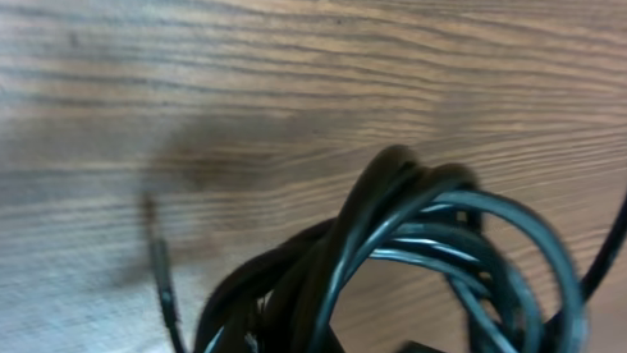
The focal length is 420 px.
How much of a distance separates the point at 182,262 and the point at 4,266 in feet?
0.240

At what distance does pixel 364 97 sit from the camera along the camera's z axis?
225 mm

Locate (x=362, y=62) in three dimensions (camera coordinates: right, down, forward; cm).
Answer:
(2.5, -6.0, 21.9)

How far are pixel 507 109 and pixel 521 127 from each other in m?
0.022

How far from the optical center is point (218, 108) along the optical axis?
0.188 meters

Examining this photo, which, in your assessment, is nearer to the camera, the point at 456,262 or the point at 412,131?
the point at 456,262

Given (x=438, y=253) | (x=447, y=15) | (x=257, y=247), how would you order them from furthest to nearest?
(x=447, y=15) > (x=257, y=247) > (x=438, y=253)

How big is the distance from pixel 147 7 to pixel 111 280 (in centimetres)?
12.1

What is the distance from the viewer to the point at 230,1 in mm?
179

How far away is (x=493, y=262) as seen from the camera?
0.349ft

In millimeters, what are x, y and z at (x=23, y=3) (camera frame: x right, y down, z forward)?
(-105, -63, 143)

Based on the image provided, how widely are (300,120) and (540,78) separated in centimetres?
18.4

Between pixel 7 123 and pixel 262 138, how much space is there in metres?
0.106

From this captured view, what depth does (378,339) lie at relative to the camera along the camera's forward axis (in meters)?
0.279

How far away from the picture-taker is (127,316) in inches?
7.55

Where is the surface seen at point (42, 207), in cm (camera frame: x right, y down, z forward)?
(-11.1, 1.3, 16.3)

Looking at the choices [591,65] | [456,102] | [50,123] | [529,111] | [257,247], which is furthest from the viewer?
[591,65]

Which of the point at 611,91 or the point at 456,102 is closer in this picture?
the point at 456,102

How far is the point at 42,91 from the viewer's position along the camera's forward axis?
153mm

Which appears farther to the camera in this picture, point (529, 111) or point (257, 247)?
point (529, 111)

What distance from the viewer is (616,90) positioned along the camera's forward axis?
0.338 meters

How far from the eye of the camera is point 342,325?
260 millimetres

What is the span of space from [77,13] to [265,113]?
0.088m
